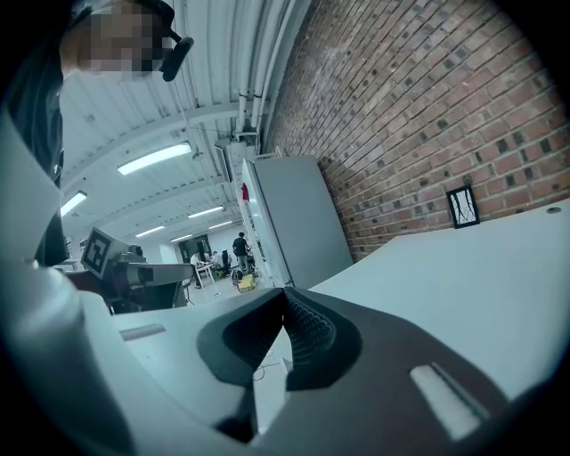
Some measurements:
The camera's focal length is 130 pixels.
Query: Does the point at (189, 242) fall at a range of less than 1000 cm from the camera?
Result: yes
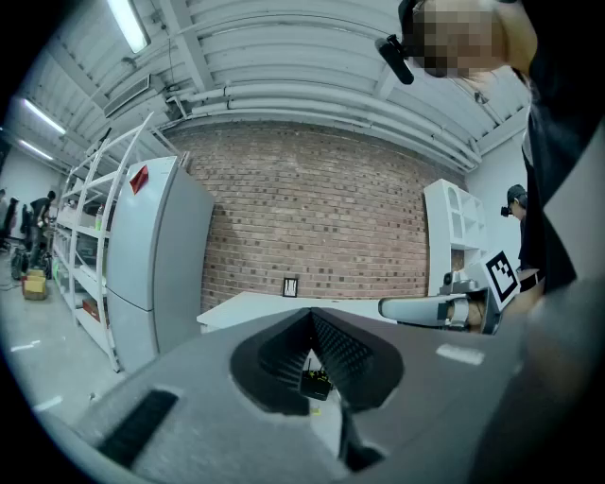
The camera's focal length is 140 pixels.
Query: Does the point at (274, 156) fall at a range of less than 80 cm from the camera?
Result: no
